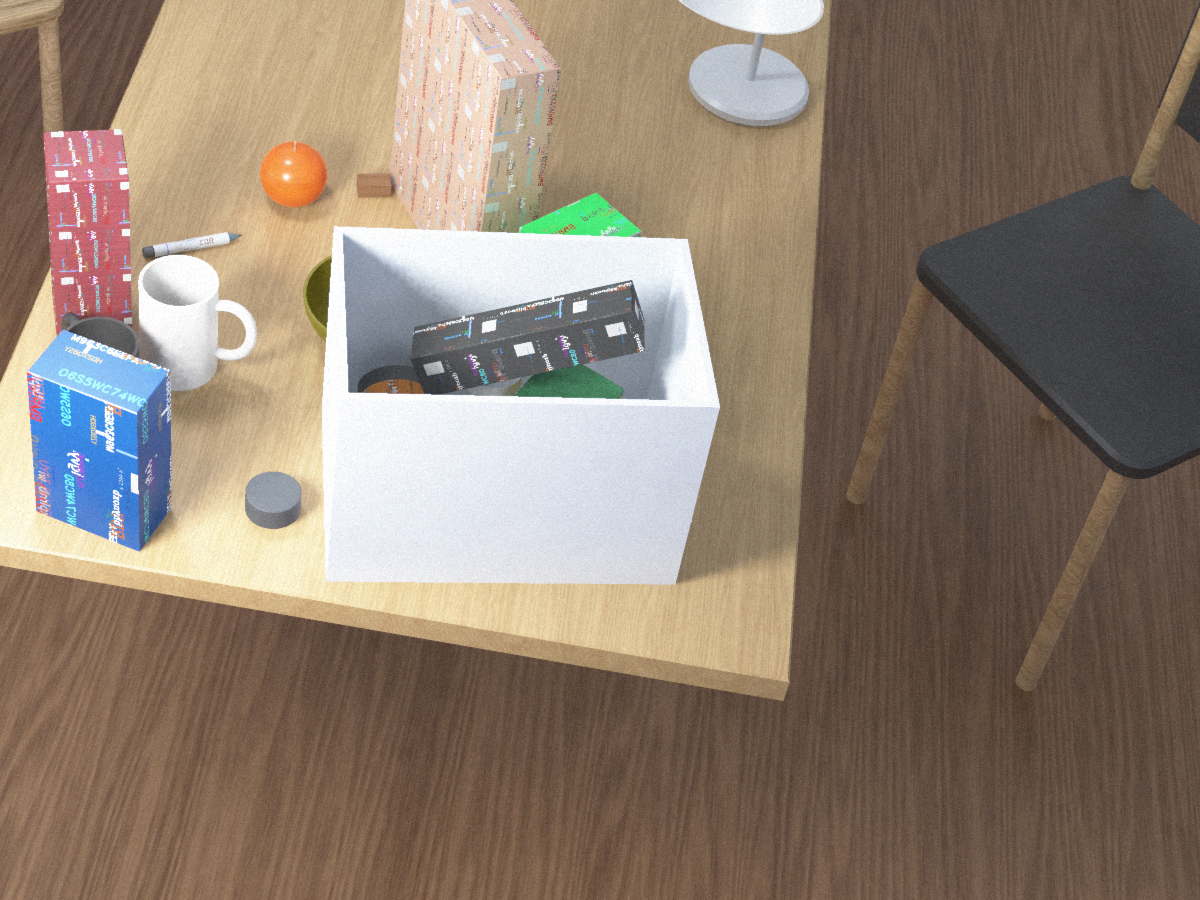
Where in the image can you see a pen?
(188,244)

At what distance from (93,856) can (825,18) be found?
4.284 feet

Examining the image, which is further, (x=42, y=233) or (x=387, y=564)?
(x=42, y=233)

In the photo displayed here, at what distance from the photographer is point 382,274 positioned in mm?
1880

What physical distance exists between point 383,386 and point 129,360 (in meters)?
0.23

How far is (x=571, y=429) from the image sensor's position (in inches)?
69.36

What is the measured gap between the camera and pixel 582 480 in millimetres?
1808

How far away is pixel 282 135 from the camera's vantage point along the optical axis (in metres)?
2.26

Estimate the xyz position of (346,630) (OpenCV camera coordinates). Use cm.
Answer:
(-33.4, 23.8, 292.7)

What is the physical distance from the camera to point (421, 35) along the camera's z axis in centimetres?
205.7

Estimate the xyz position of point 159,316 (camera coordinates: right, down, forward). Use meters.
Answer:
(-0.383, -0.116, 1.932)

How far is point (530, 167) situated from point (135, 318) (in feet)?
1.29

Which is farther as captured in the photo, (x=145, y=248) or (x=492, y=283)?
(x=145, y=248)

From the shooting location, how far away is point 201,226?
214.9 cm

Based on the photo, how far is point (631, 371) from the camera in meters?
2.00

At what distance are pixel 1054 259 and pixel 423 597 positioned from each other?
4.427 ft

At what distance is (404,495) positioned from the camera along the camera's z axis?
179.9cm

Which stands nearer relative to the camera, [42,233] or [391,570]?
[391,570]
